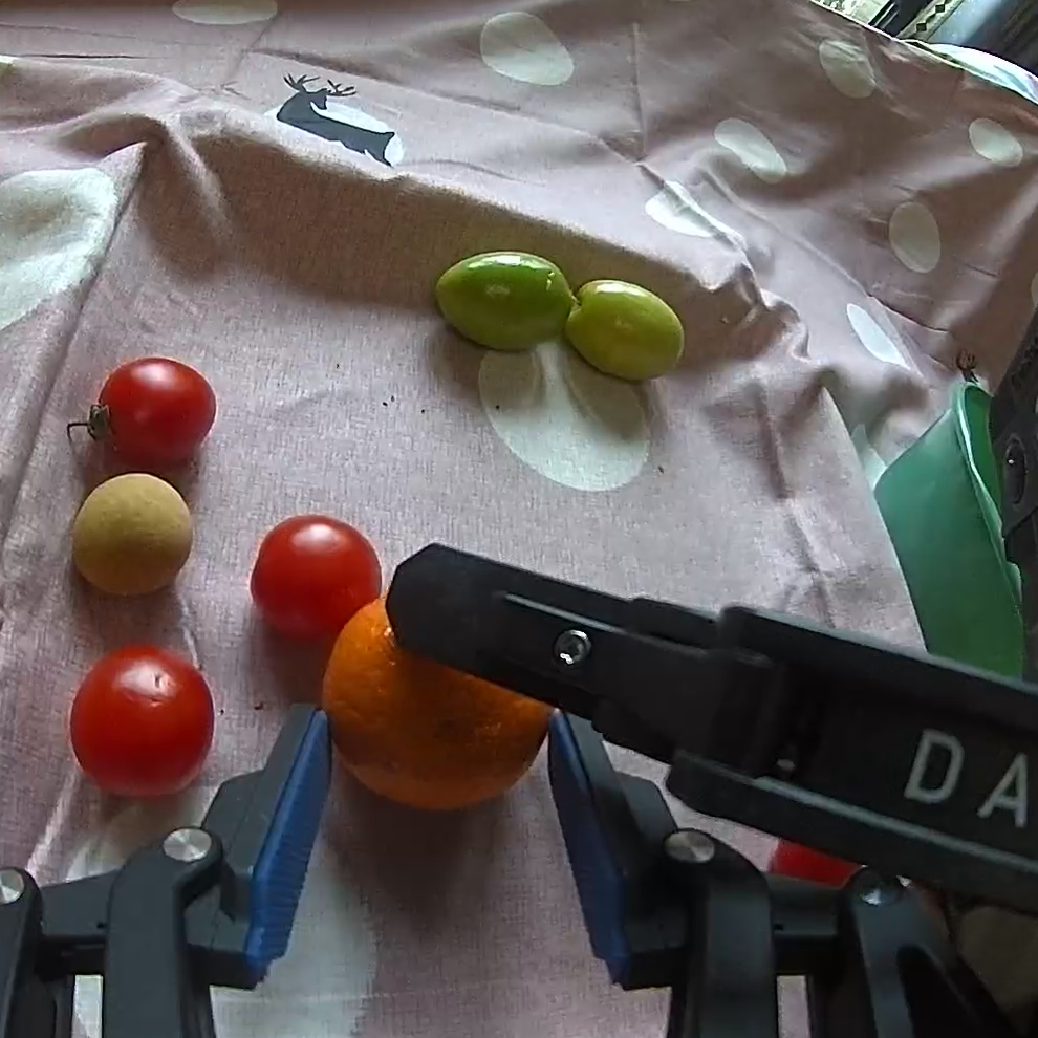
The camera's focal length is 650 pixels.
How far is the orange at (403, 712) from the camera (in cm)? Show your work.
Real size ≈ 4.0 cm
Endpoints: (328, 664), (513, 783)
Apparent size = √((513 - 328)² + (783 - 664)²) = 220 px
Depth = focal length × real size / apparent size = 650 × 4.0 / 220 = 11.8 cm
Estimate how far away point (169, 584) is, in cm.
14.0
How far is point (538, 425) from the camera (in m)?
0.21
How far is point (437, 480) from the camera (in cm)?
18.2
